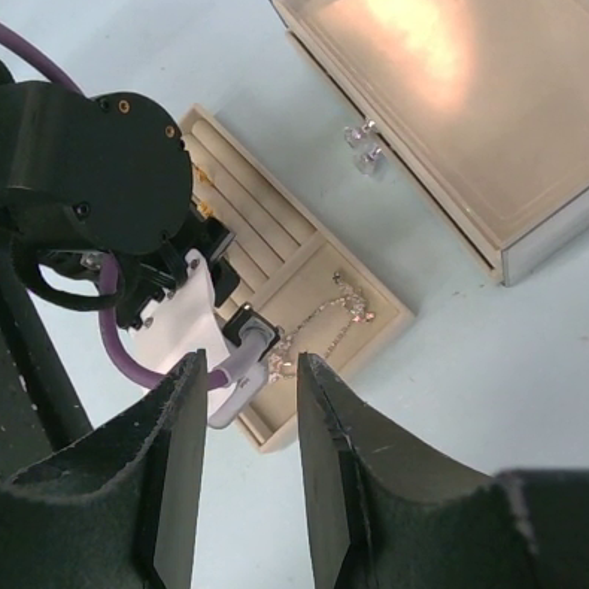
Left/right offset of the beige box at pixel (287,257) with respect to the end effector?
0.9 in right
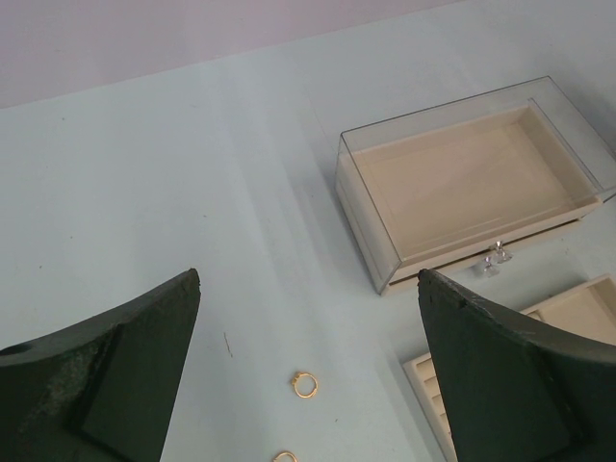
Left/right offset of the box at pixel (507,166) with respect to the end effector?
8.5 in right
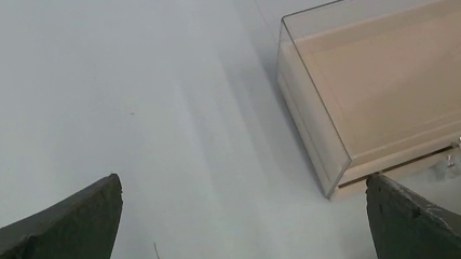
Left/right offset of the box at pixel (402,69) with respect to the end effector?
5.9 in right
